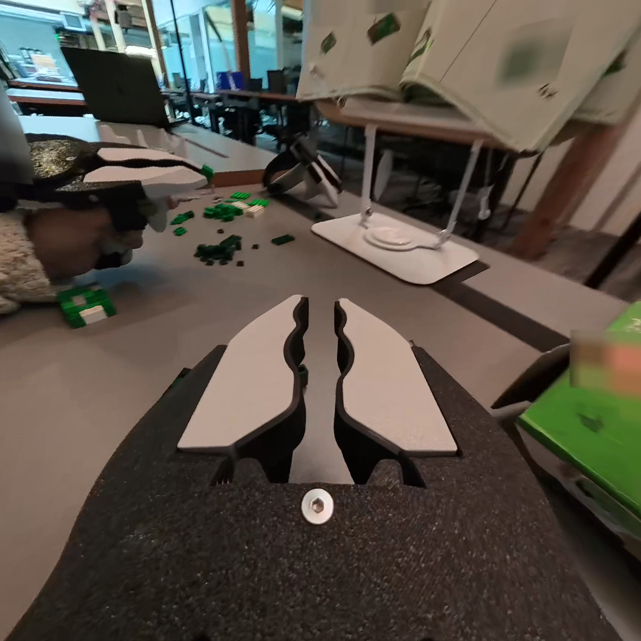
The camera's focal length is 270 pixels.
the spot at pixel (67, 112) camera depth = 199.5 cm
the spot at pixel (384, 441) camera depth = 6.4 cm
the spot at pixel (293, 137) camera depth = 50.4 cm
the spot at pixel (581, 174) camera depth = 166.5 cm
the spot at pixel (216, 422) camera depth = 6.8 cm
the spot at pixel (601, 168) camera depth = 232.8 cm
